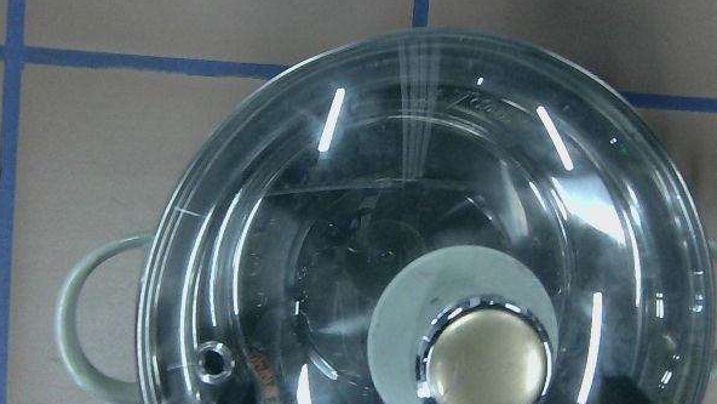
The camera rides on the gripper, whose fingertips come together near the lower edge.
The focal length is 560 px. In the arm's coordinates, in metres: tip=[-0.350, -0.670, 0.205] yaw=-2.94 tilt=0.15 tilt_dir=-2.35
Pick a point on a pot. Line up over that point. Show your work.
Pot: at (431, 297)
Where the gripper would land: (419, 384)
Error right in the picture ~ 0.008 m
Error up in the picture ~ 0.022 m
Picture right, in the arm's axes = (cos(yaw), sin(yaw)) = (cos(-2.94), sin(-2.94)) = (-0.980, -0.200)
Picture up, in the arm's axes = (-sin(yaw), cos(yaw)) = (0.200, -0.980)
Move = error right * picture right + error up * picture up = 0.008 * (-0.980, -0.200) + 0.022 * (0.200, -0.980) = (-0.003, -0.023) m
New position = tip + move = (-0.350, -0.670) + (-0.003, -0.023) = (-0.353, -0.693) m
Distance to move = sqrt((-0.003)**2 + (-0.023)**2) = 0.023 m
Lined up before moving (within 0.02 m)? 0.023 >= 0.02, so no
